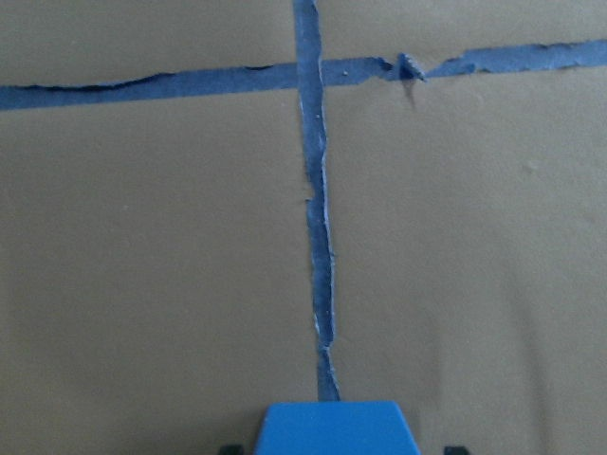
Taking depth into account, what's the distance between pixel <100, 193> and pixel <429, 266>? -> Approx. 13.0 centimetres.
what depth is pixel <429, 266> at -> Approx. 16.7 centimetres.
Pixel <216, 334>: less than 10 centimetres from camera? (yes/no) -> No.
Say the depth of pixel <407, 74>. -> Approx. 16.8 centimetres.
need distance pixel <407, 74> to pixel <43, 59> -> Approx. 14.2 centimetres.
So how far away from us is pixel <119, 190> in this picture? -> Approx. 17.1 centimetres.
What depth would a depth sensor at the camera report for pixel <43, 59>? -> Approx. 17.2 centimetres.
